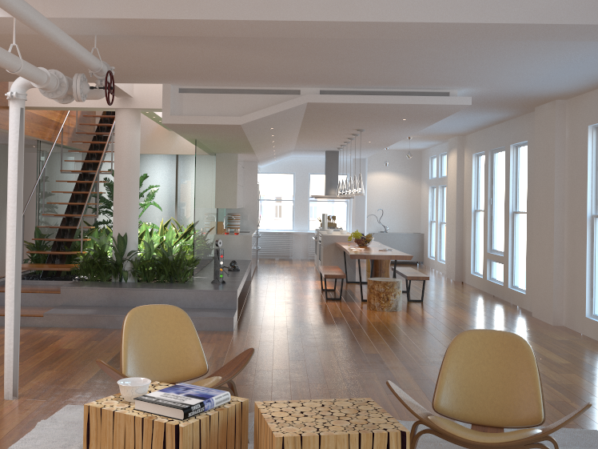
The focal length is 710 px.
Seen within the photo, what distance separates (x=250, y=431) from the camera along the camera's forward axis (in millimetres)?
4322

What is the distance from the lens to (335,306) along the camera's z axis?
986cm

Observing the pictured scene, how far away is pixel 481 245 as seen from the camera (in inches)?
490

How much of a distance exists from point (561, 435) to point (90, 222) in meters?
10.3

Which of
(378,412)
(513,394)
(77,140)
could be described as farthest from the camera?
(77,140)

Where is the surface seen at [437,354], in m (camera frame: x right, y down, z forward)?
(1.31, 1.23, 6.85)

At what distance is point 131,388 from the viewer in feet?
10.3

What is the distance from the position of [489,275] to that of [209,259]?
4.64 m

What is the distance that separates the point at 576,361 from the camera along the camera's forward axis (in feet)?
22.2

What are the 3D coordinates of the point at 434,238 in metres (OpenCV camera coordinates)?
(3.04, 0.30, 16.15)

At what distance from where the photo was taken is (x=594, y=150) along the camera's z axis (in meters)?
8.04

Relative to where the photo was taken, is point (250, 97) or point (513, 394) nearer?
point (513, 394)

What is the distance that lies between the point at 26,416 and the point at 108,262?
174 inches

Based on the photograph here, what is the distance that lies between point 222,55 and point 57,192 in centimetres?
520

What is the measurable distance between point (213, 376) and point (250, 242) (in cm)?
833

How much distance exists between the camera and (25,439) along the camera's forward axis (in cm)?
413

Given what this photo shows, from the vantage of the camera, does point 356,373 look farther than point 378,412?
Yes

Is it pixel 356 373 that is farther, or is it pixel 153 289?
pixel 153 289

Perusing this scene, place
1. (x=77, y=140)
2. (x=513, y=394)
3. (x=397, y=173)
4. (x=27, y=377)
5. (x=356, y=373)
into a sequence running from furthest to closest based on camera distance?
(x=397, y=173), (x=77, y=140), (x=356, y=373), (x=27, y=377), (x=513, y=394)

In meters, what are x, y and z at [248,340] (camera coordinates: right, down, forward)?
(-0.52, 1.18, 7.29)

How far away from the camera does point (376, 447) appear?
2864 millimetres

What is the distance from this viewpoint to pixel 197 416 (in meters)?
2.99

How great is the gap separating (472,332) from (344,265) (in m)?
8.94
